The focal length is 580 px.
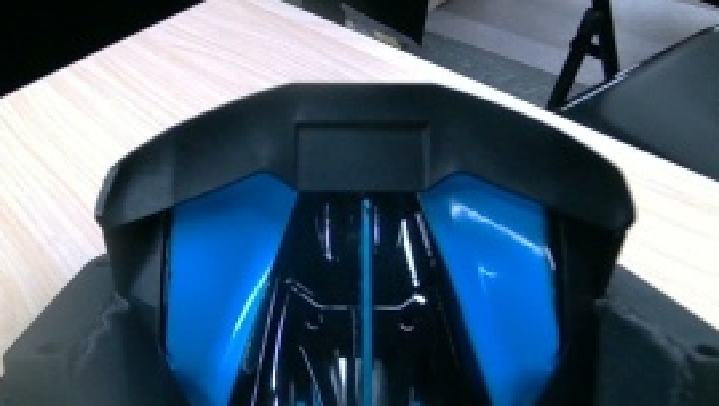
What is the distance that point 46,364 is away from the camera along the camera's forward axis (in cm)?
6.1

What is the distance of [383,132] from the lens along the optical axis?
0.08 meters

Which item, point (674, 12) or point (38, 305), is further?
point (674, 12)

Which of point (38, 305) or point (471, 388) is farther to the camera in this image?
point (38, 305)

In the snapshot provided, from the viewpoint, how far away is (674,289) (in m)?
0.30

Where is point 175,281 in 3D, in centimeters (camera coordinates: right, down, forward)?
(-2.4, 1.0, 7.4)

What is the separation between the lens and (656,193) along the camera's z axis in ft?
1.16

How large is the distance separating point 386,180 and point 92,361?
0.04 meters

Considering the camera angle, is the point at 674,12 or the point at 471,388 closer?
the point at 471,388

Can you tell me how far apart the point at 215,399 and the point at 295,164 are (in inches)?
1.28

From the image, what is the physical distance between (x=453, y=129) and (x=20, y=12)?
2.816ft

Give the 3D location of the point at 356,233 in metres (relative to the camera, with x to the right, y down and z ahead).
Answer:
(-0.001, 0.004, 0.076)

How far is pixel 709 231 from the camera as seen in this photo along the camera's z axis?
0.33m

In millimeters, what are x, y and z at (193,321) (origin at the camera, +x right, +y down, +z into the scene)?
(-22, 16, 74)

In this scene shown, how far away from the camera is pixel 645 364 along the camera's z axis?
73 mm

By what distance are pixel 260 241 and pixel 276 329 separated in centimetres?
1.2

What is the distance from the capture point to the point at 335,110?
0.246 feet

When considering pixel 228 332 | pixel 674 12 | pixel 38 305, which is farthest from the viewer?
pixel 674 12

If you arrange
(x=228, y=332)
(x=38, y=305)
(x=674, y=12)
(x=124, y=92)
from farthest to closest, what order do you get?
(x=674, y=12)
(x=124, y=92)
(x=38, y=305)
(x=228, y=332)

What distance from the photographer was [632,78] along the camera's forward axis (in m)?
0.87

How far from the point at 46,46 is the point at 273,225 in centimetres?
87.4

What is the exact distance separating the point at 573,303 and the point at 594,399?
0.049 ft

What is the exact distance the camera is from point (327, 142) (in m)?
0.07
